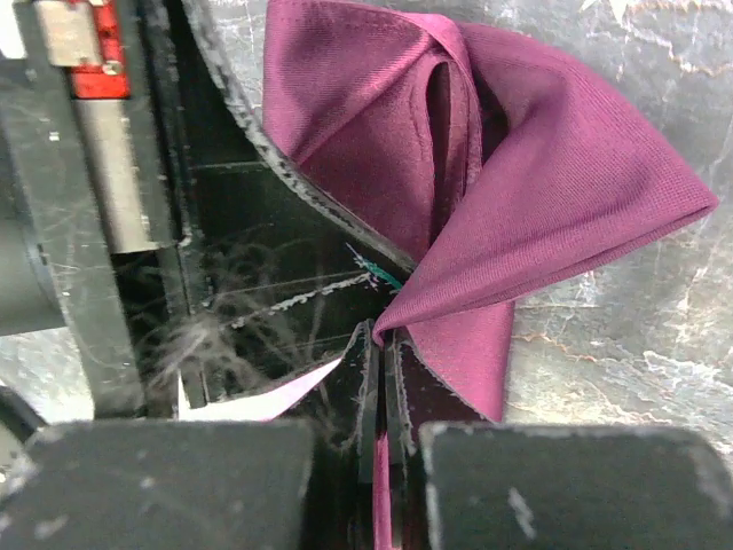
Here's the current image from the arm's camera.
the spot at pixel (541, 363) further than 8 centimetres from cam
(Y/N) Y
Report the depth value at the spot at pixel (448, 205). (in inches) 6.3 inches
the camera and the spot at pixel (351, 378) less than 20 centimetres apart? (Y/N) Y
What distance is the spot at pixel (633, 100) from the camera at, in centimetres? 13.9 centimetres
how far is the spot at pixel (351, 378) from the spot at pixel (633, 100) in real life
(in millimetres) 114 millimetres
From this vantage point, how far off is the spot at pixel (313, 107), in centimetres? 16.4 centimetres
